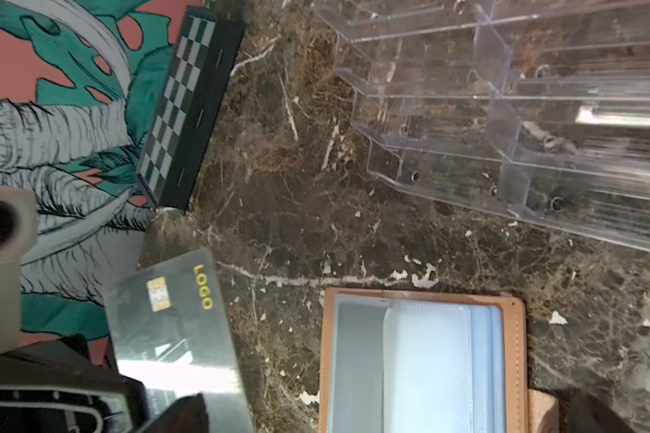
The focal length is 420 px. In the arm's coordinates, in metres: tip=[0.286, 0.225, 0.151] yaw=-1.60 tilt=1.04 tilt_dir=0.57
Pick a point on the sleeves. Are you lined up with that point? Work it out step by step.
Sleeves: at (429, 375)
Spot straight below the gripper: (596, 374)
Gap right in the picture ≈ -0.089 m
Gap up in the picture ≈ -0.007 m
Picture right, in the arm's axes = (cos(yaw), sin(yaw)) = (cos(-1.60), sin(-1.60)) = (-0.029, -1.000)
Picture up, in the arm's axes = (-sin(yaw), cos(yaw)) = (1.000, -0.029)
Move = gap right * picture right + gap up * picture up = -0.089 * (-0.029, -1.000) + (-0.007) * (1.000, -0.029) = (-0.004, 0.089) m
Target = tip + move = (0.286, 0.225) + (-0.004, 0.089) = (0.282, 0.314) m
Distance to move = sqrt((-0.004)^2 + 0.089^2) = 0.089 m
Lined up (within 0.02 m)? 0.089 >= 0.02, so no
